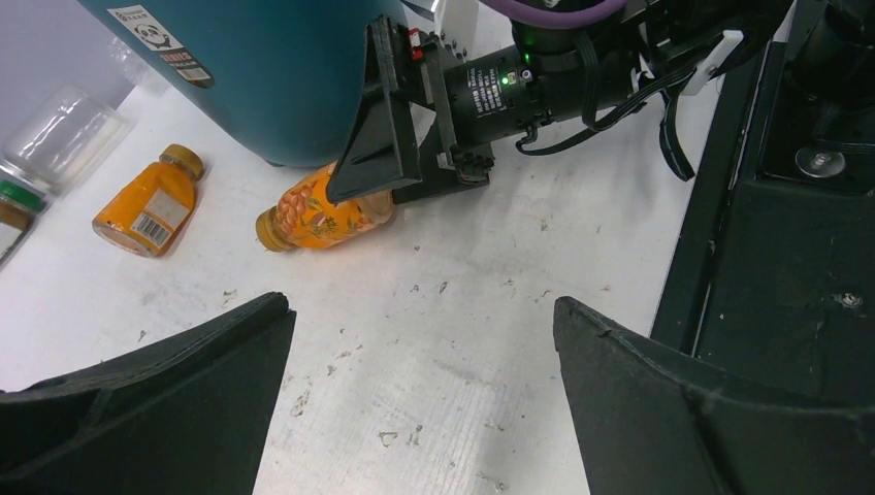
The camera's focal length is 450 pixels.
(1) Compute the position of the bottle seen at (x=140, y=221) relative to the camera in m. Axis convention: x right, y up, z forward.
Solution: (-0.284, 0.031, 0.427)
